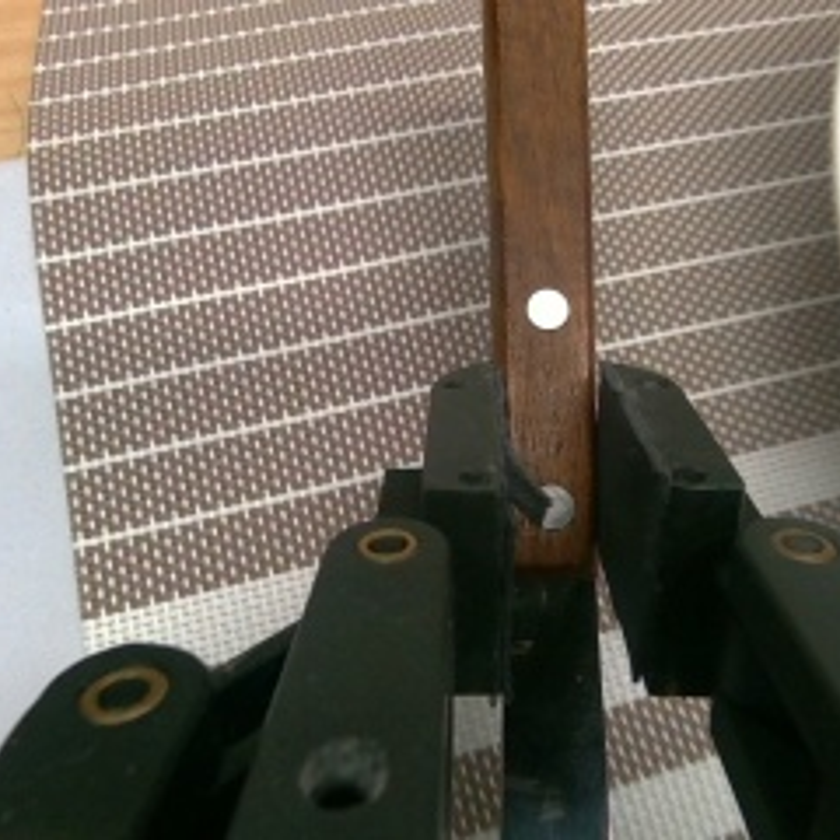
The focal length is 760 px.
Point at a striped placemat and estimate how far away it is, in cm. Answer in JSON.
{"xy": [257, 127], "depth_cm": 14.9}
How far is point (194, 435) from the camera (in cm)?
13.0
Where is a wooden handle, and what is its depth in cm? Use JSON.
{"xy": [551, 267], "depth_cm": 10.3}
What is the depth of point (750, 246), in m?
0.147
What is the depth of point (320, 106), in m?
0.152
